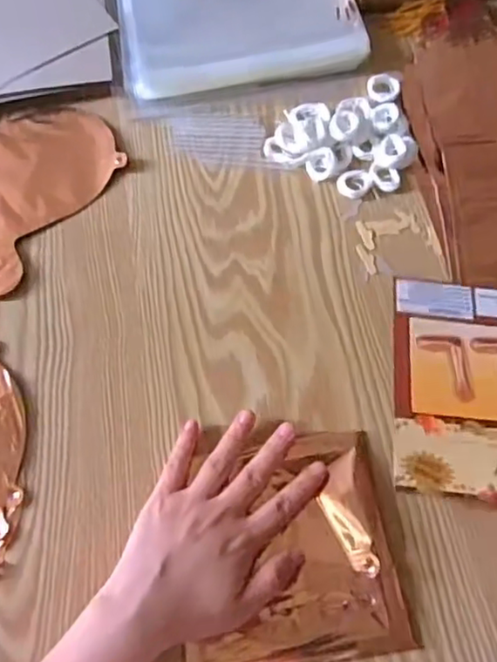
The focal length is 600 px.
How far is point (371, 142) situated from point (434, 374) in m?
0.208

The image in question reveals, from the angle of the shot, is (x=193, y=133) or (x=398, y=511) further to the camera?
(x=193, y=133)

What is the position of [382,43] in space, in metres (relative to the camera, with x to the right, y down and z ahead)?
(0.123, -0.266, 0.542)

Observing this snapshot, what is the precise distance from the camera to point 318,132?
0.505 m

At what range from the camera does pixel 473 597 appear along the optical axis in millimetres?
403

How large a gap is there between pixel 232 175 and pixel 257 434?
227 millimetres

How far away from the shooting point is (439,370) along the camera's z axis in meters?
0.437

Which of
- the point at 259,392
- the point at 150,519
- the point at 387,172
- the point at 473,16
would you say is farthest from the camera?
the point at 473,16

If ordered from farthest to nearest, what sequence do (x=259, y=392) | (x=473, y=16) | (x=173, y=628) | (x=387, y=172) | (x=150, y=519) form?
(x=473, y=16)
(x=387, y=172)
(x=259, y=392)
(x=150, y=519)
(x=173, y=628)

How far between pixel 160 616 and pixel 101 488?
10.4 centimetres

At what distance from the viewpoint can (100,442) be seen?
1.438ft

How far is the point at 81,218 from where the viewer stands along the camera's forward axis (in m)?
0.499

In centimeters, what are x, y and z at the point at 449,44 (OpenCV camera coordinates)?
(18.3, -26.2, 54.1)

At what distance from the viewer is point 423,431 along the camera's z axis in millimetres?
418

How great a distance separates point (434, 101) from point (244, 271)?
23.1 cm

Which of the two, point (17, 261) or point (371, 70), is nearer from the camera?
point (17, 261)

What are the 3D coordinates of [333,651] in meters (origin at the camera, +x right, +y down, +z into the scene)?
(0.053, 0.201, 0.388)

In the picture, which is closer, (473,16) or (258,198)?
(258,198)

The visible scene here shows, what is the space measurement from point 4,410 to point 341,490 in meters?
0.249

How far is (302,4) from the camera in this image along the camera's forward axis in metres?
0.555

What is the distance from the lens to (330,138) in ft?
1.659

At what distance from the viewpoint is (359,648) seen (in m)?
0.388

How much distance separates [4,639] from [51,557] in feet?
0.179
